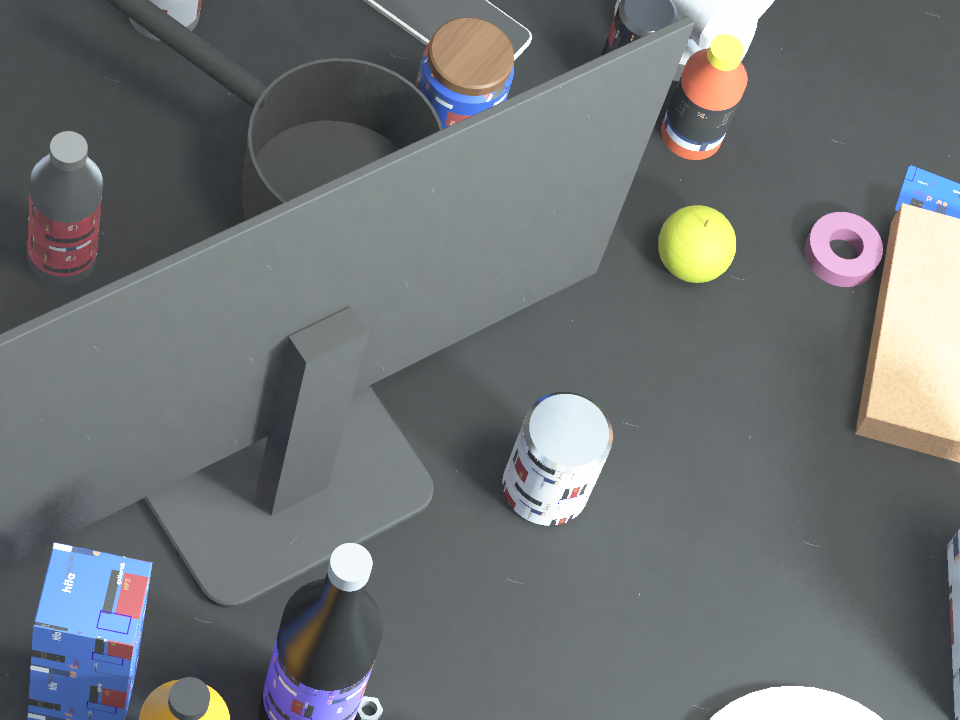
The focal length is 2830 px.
What's the camera depth reading for the box at <87, 635>?
A: 117cm
B: 204cm
B: 204cm
Could you work out the distance between the nut at <372, 703> and the bottle at <64, 212>?
A: 7cm
B: 25cm
C: 47cm
D: 13cm
C: 47cm
For this photo, is the bottle at <64, 212> or the spot at pixel <470, 118> closer to the camera?
A: the spot at pixel <470, 118>
B: the bottle at <64, 212>
A: the spot at pixel <470, 118>
Can you tell how far the nut at <372, 703> is from the camera?
A: 227cm
B: 403cm
A: 227cm
the camera and the spot at pixel <326, 172> more than 100cm apart?
A: Yes
B: No
A: Yes
